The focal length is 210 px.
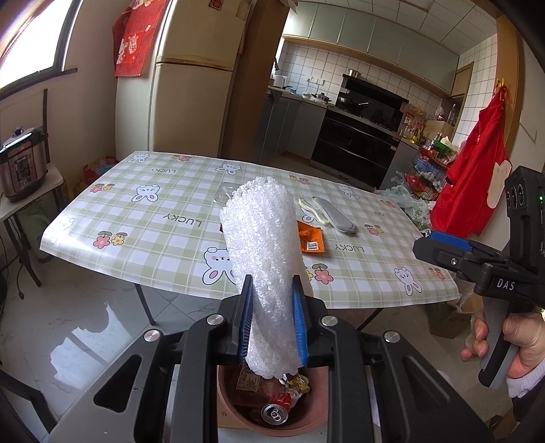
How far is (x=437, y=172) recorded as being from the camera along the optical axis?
4.424ft

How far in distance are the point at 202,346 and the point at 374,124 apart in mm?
2459

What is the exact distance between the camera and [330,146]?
2.27 m

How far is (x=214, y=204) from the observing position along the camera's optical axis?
0.52 m

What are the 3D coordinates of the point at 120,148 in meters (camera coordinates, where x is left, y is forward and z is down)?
(0.851, 0.901, -0.444)

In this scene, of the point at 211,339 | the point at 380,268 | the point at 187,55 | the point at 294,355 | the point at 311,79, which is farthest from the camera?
the point at 311,79

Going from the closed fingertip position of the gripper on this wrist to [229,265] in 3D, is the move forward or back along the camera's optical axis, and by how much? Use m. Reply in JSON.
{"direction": "forward", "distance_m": 0.249}

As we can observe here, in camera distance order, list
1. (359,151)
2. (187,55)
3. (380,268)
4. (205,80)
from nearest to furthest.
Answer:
1. (380,268)
2. (187,55)
3. (205,80)
4. (359,151)

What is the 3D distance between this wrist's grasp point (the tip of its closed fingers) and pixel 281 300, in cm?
3.2

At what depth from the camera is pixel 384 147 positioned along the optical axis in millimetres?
1993

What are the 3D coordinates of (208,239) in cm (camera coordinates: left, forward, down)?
(13.0, 42.0, 2.7)

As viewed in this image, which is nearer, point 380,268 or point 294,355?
point 294,355

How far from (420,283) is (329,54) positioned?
301.0cm

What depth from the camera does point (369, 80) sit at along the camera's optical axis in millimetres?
2059

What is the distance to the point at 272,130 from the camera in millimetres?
1846

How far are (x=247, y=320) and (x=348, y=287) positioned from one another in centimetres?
37.0

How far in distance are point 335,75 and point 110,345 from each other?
335.9 centimetres

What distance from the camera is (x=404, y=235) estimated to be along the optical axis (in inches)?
25.68

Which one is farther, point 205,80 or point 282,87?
point 282,87

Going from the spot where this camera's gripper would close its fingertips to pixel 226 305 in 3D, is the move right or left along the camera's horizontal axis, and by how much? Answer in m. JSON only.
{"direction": "left", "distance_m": 0.020}

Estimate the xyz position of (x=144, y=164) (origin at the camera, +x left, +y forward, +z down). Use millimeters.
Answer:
(448, 626, -221)

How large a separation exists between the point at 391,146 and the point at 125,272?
98.16 inches

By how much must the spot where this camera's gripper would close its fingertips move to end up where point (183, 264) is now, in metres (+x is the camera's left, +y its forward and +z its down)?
(0.158, 0.224, 0.035)

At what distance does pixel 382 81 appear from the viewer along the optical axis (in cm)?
198.3

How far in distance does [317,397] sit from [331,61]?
10.714 feet

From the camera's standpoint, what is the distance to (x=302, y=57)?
2228mm

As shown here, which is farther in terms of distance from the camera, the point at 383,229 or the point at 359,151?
the point at 359,151
